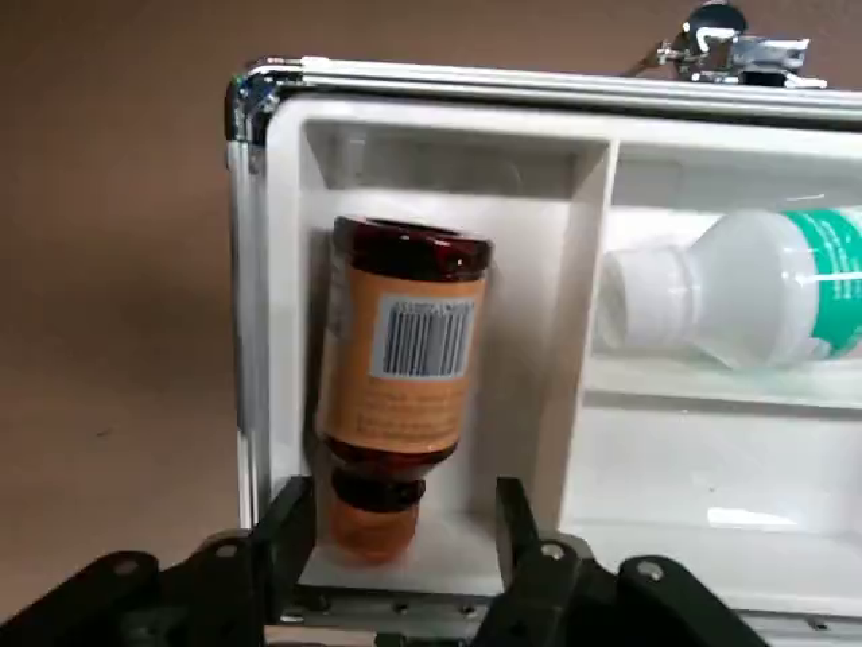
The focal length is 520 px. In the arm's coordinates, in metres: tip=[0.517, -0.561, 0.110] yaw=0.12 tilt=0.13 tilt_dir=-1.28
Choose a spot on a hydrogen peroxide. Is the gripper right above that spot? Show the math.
Hydrogen peroxide: at (748, 289)
Spot straight below the gripper: (405, 500)
Error right in the picture ≈ 0.090 m
Error up in the picture ≈ 0.065 m
Picture right, in the arm's axes = (cos(yaw), sin(yaw)) = (cos(0.12), sin(0.12)) = (0.993, 0.120)
Picture up, in the arm's axes = (-sin(yaw), cos(yaw)) = (-0.120, 0.993)
Move = error right × picture right + error up × picture up = 0.090 × (0.993, 0.120) + 0.065 × (-0.120, 0.993) = (0.082, 0.075) m
Goal = tip + move = (0.517, -0.561) + (0.082, 0.075) = (0.599, -0.486) m
Distance to move = √(0.082² + 0.075²) = 0.111 m
Lined up (within 0.02 m)? 0.111 ≥ 0.02, so no
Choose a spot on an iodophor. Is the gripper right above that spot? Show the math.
Iodophor: at (402, 365)
Spot straight below the gripper: (405, 500)
Error right in the picture ≈ 0.001 m
Error up in the picture ≈ 0.046 m
Picture right, in the arm's axes = (cos(yaw), sin(yaw)) = (cos(0.12), sin(0.12)) = (0.993, 0.120)
Picture up, in the arm's axes = (-sin(yaw), cos(yaw)) = (-0.120, 0.993)
Move = error right × picture right + error up × picture up = 0.001 × (0.993, 0.120) + 0.046 × (-0.120, 0.993) = (-0.005, 0.046) m
Goal = tip + move = (0.517, -0.561) + (-0.005, 0.046) = (0.512, -0.515) m
Distance to move = √((-0.005)² + 0.046²) = 0.046 m
Lined up (within 0.02 m)? 0.046 ≥ 0.02, so no
